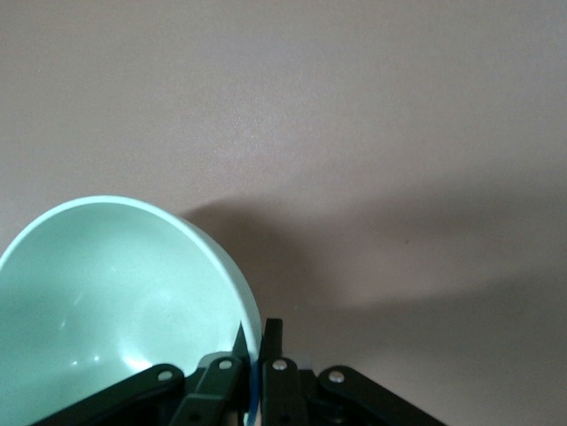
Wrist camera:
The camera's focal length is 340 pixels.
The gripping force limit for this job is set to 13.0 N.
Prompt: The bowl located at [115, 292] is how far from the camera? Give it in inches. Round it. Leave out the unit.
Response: 7

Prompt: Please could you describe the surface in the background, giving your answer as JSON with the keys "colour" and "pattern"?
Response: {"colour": "greyish-beige", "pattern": "plain"}

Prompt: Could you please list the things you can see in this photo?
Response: A pale mint-green bowl and a black gripper are in view on a plain greyish surface.

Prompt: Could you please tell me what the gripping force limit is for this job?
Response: 13.0 N

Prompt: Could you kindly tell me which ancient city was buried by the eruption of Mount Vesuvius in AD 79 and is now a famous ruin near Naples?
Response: Pompeii

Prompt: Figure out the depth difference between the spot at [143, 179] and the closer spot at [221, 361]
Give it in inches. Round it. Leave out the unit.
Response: 4

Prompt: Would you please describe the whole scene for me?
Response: A smooth, pale mint-green bowl is at the lower left, with its rim between the fingers of a black gripper. The surface behind it is plain and greyish-beige, with soft dark shadows spreading to the right. Nothing else stands out in the view.

